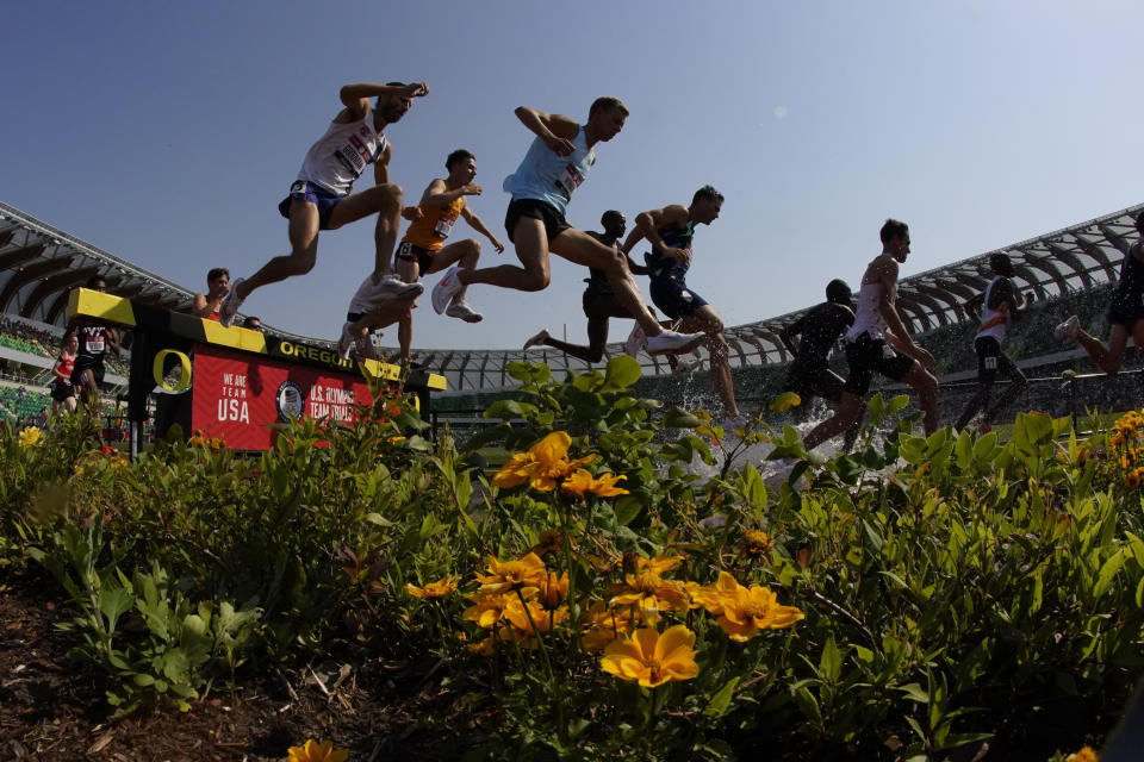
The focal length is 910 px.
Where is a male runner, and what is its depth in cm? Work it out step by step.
Location: (549, 222)
Edge pixels: (540, 112), (652, 353)
Span in the image = √((652 − 540)² + (353 − 112)²) = 266 px
Real span ≈ 135.0 cm
Distance = focal length × real span / span in the image = 910 × 135.0 / 266 = 461.8 cm
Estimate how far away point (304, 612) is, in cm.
213.6
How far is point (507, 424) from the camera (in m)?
2.444
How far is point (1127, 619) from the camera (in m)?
1.850
